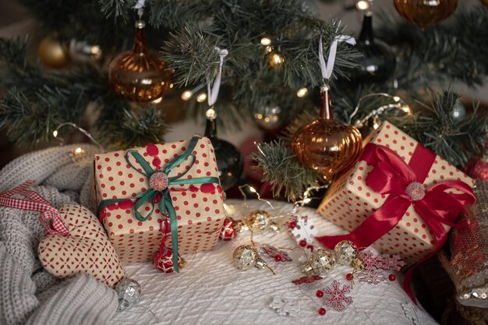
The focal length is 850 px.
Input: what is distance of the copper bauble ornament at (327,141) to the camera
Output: Approx. 87.6 cm
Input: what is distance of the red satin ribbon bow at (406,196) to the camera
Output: Approx. 88.5 cm
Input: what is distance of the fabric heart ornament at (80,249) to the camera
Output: Approx. 80.8 cm
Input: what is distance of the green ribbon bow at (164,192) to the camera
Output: Approx. 85.3 cm
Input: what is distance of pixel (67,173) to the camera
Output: Approx. 93.3 cm
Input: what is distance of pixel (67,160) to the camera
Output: Approx. 94.7 cm
